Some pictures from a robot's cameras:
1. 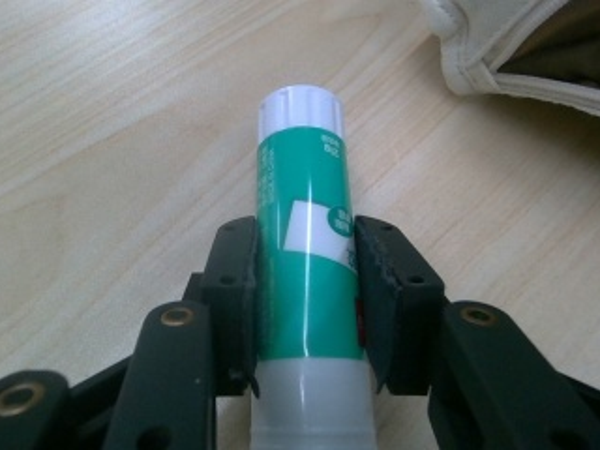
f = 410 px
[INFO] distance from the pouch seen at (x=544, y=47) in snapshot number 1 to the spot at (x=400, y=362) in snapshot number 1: 9.4 cm.
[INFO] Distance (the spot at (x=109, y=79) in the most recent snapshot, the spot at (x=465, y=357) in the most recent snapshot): 14.0 cm.
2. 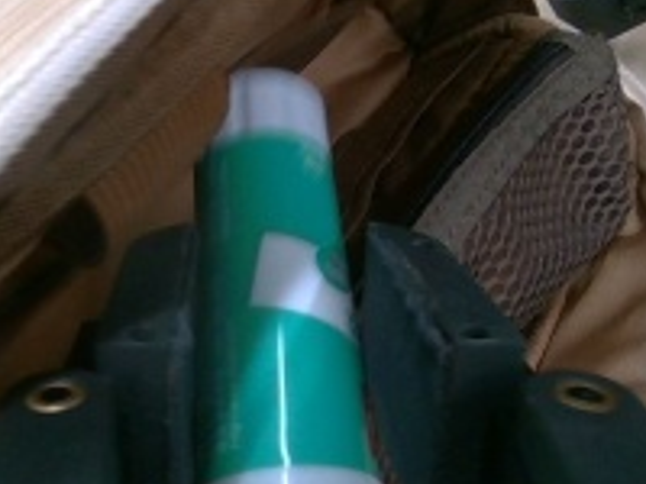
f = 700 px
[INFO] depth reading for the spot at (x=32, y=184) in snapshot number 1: 12.1 cm.
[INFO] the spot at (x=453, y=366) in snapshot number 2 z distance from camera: 7.6 cm.
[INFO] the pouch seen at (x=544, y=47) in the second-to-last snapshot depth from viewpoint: 11.5 cm.
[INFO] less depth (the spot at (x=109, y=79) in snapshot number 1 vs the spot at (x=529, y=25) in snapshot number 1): The spot at (x=529, y=25) in snapshot number 1.
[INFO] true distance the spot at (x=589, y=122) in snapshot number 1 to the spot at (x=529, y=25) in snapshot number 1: 5.9 cm.
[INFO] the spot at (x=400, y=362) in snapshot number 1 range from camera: 7.9 cm.
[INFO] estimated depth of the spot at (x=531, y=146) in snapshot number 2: 15.8 cm.
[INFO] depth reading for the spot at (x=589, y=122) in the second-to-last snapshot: 14.7 cm.
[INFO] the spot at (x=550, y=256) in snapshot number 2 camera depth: 16.4 cm.
